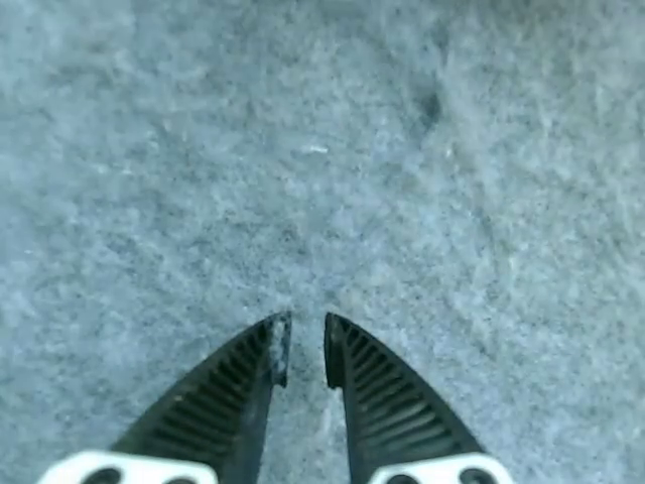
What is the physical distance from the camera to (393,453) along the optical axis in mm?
82

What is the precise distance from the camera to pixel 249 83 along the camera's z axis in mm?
132

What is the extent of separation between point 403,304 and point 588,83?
0.321 ft

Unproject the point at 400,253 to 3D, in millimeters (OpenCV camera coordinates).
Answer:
(20, 3, 137)

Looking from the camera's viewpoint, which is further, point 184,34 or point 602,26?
point 602,26

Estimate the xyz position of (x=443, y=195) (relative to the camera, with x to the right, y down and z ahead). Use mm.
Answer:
(34, -15, 141)

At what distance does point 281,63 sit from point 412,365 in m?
0.098

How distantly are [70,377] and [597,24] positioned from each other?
0.196 metres

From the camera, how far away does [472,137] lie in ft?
0.472

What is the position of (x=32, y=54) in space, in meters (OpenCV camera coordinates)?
(-0.081, -0.050, 0.121)

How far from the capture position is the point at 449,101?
0.470ft

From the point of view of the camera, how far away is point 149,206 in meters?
0.125

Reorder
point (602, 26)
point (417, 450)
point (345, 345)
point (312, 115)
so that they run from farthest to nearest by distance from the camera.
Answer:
point (602, 26), point (312, 115), point (345, 345), point (417, 450)

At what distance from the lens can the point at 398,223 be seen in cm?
13.8

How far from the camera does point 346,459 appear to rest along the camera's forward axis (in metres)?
0.130

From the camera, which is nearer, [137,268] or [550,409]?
[137,268]

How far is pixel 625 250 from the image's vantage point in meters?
0.152

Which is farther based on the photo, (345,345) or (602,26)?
(602,26)

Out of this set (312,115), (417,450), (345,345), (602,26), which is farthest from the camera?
(602,26)

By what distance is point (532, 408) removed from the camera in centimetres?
14.4

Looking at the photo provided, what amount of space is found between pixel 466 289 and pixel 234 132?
84 mm

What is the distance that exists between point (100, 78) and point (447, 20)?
105 mm
